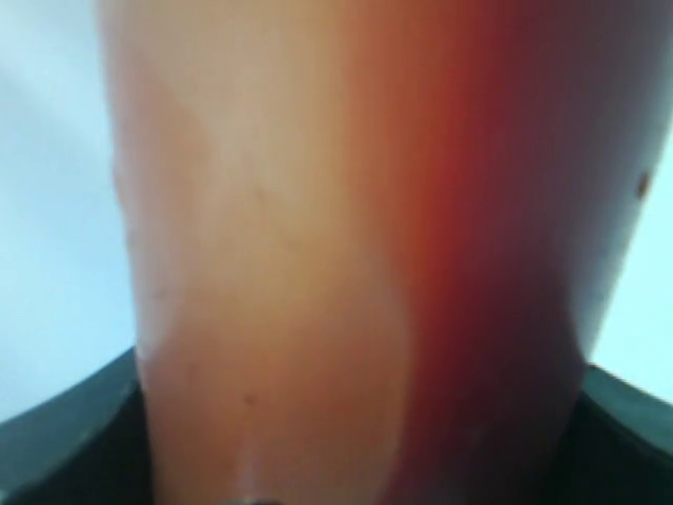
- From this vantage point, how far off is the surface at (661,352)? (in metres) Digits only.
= 0.266
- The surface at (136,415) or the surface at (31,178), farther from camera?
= surface at (31,178)
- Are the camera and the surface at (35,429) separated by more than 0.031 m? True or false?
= True
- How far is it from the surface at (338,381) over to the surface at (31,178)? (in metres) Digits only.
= 0.409
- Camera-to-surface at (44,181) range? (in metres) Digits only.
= 0.400
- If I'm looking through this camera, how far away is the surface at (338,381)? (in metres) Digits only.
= 0.064
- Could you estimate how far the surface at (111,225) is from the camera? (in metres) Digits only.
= 0.414
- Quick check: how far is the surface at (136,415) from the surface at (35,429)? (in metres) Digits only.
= 0.015
